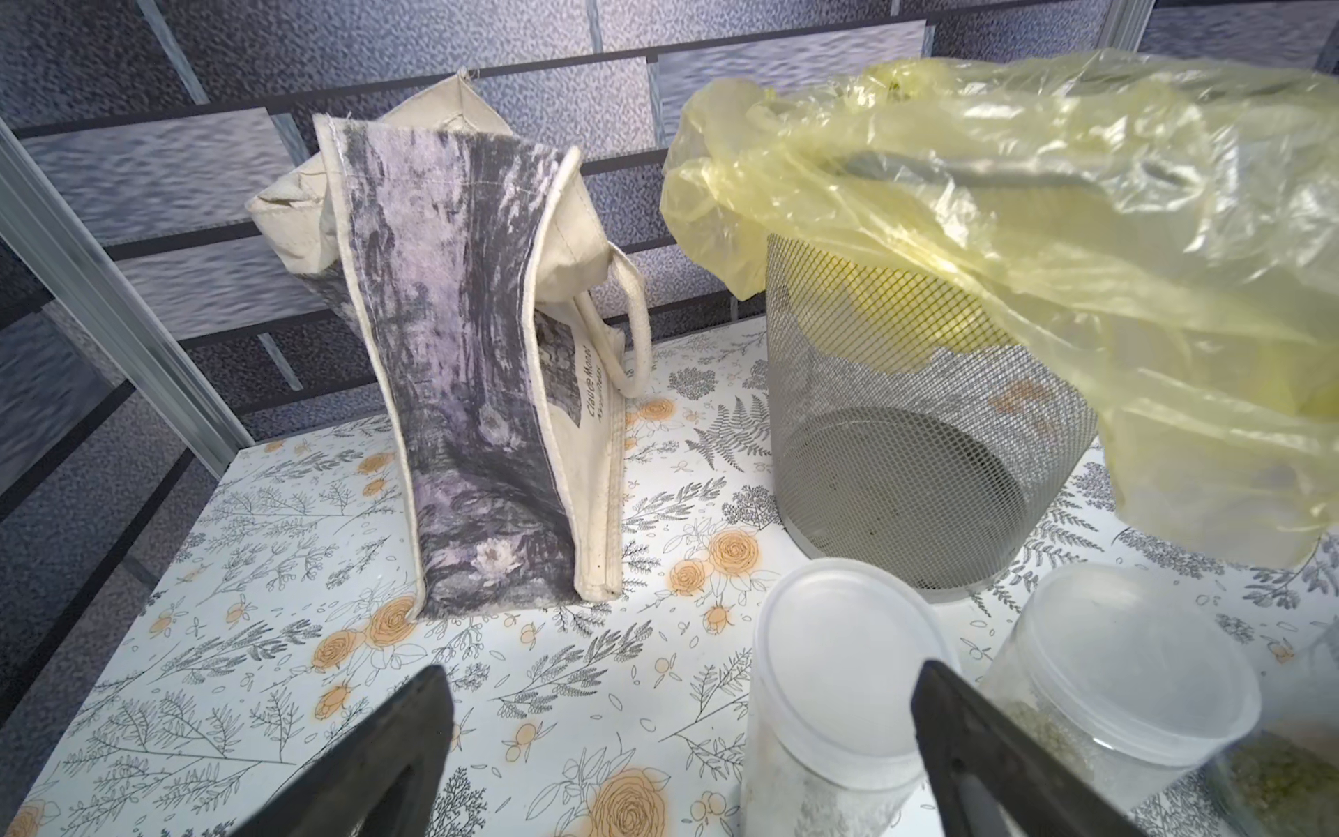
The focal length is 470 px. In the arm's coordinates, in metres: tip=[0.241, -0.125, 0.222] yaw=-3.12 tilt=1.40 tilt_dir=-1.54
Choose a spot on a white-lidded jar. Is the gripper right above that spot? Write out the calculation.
White-lidded jar: at (1118, 675)
Going straight down, the gripper lands: below the picture
Error right in the picture ≈ 0.153 m
Error up in the picture ≈ 0.038 m
Picture right, in the arm's axes = (cos(yaw), sin(yaw)) = (cos(-3.12), sin(-3.12)) = (-1.000, -0.022)
Picture up, in the arm's axes = (-sin(yaw), cos(yaw)) = (0.022, -1.000)
Move = error right × picture right + error up × picture up = 0.153 × (-1.000, -0.022) + 0.038 × (0.022, -1.000) = (-0.152, -0.041) m
Target = tip + move = (0.241, -0.125) + (-0.152, -0.041) = (0.089, -0.166) m
Distance to move = √((-0.152)² + (-0.041)²) = 0.157 m
Lined up (within 0.02 m)? 0.157 ≥ 0.02, so no
